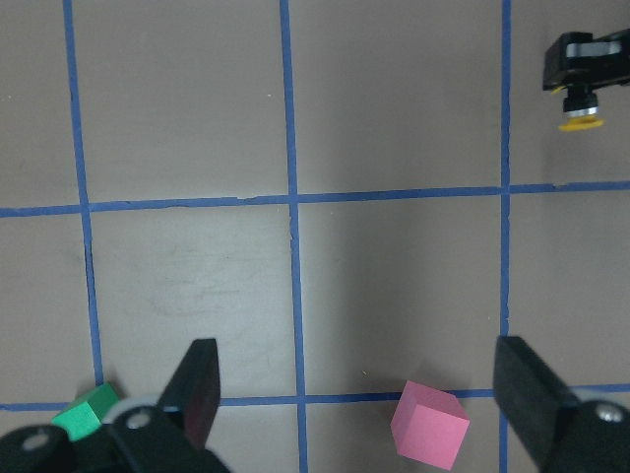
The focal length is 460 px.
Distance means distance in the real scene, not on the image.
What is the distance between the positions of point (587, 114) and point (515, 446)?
0.380 m

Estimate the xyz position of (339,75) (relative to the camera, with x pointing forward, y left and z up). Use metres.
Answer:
(0.504, -0.022, 0.177)

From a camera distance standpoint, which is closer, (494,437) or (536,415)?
(536,415)

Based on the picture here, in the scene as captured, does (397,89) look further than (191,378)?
Yes

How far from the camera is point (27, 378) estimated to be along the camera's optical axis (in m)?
0.528

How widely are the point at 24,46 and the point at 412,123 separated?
1.449 feet

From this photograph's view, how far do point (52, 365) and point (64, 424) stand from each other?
7.7cm

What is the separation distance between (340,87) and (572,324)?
1.235ft

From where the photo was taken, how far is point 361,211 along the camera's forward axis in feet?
1.686

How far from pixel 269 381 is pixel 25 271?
308 mm

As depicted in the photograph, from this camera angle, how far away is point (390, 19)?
1.638ft

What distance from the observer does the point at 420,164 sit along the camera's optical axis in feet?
1.678

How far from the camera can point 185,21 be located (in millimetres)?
500

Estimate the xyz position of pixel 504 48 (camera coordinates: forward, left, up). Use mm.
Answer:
(502, -205, 206)

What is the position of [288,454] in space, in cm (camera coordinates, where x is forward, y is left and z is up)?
(52.7, 3.5, -25.4)

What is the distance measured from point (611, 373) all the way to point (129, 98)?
2.068ft

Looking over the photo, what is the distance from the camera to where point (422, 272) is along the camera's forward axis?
1.697ft

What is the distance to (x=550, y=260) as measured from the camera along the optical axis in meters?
0.517

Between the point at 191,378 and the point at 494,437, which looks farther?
the point at 494,437

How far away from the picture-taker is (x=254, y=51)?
50.2cm

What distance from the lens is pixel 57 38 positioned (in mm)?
503
